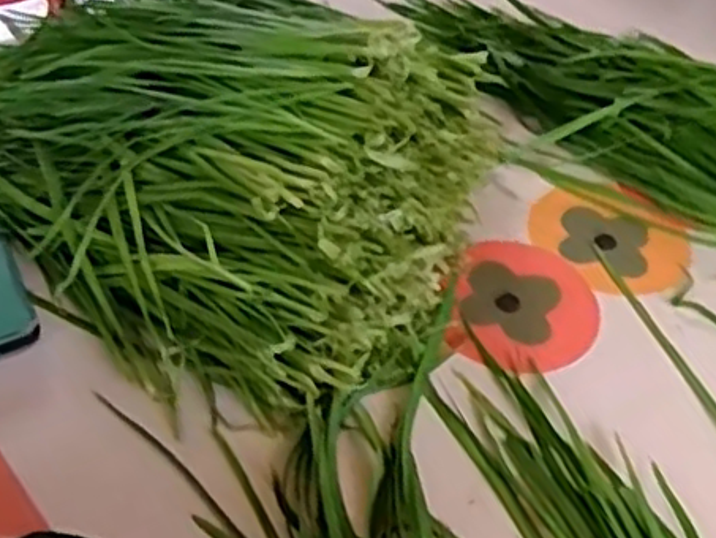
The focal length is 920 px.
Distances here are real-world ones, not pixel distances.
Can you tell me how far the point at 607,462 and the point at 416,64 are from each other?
22.9 cm

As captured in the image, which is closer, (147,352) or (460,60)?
(147,352)

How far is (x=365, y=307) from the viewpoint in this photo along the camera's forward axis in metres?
0.460

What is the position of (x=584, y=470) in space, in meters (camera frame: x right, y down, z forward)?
(0.108, 0.097, 0.456)

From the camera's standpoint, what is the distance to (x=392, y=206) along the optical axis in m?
0.479

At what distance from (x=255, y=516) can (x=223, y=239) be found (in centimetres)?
13.7

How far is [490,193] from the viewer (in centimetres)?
58.7

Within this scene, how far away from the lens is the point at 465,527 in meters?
0.438

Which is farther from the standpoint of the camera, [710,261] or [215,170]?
[710,261]

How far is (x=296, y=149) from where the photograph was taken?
459 mm

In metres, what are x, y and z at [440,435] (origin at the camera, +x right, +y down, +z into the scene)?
(0.040, 0.083, 0.464)

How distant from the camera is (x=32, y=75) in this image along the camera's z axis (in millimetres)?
526

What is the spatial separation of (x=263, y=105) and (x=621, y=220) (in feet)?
0.825

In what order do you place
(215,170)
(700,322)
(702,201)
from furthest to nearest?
(702,201)
(700,322)
(215,170)

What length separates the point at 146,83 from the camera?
49.4 cm

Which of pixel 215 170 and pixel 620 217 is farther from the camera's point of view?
pixel 620 217

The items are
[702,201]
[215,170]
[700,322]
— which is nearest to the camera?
[215,170]

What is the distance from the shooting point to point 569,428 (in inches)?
18.64

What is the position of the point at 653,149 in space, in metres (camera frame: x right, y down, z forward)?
(0.189, -0.077, 0.607)

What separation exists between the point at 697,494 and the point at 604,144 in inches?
9.56

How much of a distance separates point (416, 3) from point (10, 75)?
1.077 feet

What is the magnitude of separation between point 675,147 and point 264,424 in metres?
0.328

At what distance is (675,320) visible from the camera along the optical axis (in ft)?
1.771
